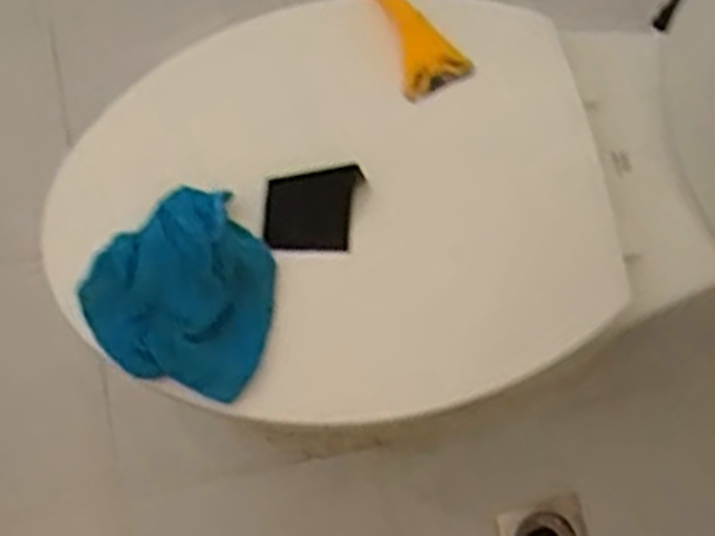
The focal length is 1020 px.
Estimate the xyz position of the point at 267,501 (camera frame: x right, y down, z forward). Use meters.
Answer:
(-0.103, 0.266, 1.160)

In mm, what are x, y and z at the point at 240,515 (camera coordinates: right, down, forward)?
(-133, 281, 1159)

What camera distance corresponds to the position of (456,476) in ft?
3.854

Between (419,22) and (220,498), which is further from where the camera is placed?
(220,498)

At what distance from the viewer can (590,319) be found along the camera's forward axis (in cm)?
78.9

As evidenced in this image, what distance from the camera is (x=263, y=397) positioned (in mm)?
785

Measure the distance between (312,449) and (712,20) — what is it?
2.037 ft

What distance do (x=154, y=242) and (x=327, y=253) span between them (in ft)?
0.435

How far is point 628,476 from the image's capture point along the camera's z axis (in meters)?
1.198

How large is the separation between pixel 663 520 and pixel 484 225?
56.8cm

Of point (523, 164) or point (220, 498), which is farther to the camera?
point (220, 498)

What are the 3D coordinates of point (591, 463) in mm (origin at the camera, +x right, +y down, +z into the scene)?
(277, 231, 1200)

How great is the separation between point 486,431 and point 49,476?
1.658 feet

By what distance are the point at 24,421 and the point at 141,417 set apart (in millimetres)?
143

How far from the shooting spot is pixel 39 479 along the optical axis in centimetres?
116.9

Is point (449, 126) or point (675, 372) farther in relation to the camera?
point (675, 372)

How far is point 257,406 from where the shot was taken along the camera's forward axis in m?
0.786

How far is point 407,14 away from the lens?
0.834 metres

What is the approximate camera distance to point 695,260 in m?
0.860

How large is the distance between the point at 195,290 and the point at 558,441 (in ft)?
1.966

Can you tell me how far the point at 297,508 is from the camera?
1161 millimetres
